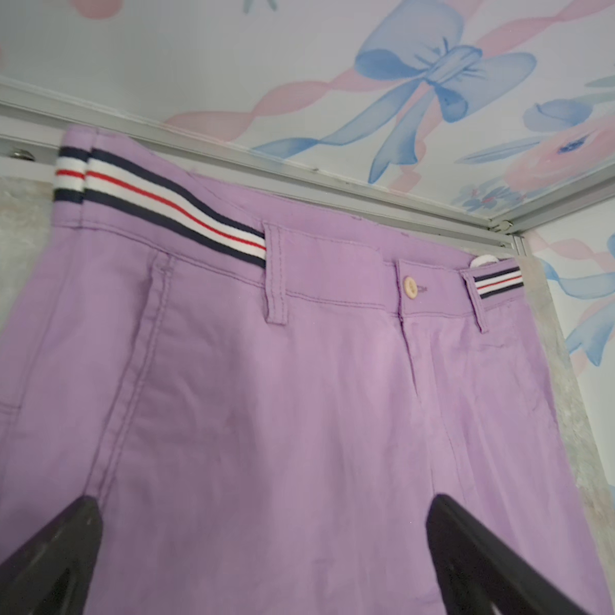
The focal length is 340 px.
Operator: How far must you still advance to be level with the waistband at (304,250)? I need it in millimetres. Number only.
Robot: 126
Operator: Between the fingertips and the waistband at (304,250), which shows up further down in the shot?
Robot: the fingertips
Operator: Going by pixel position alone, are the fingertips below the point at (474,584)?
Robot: no
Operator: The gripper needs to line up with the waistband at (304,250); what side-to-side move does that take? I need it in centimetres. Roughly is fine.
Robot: right 2
